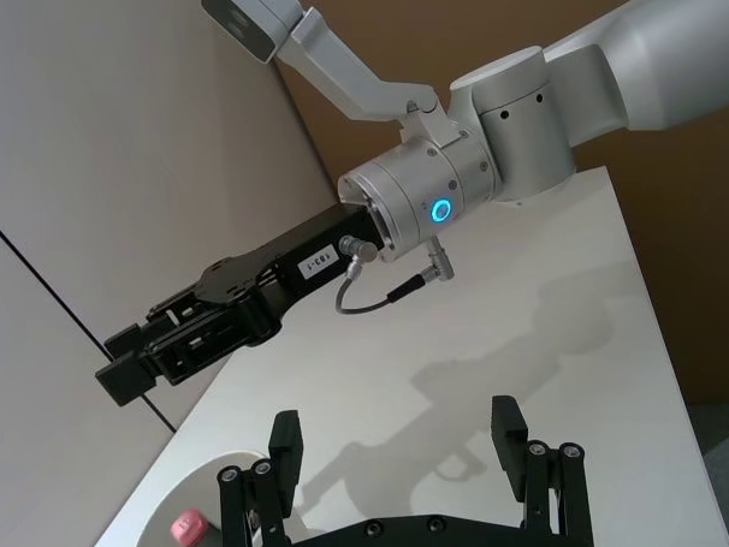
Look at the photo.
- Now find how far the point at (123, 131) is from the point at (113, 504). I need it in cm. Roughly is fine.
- 40cm.
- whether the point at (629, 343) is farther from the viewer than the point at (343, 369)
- No.
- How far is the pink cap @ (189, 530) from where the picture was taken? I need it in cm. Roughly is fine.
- 28cm.
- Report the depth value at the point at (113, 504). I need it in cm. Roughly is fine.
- 47cm.
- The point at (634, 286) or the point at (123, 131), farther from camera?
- The point at (123, 131).
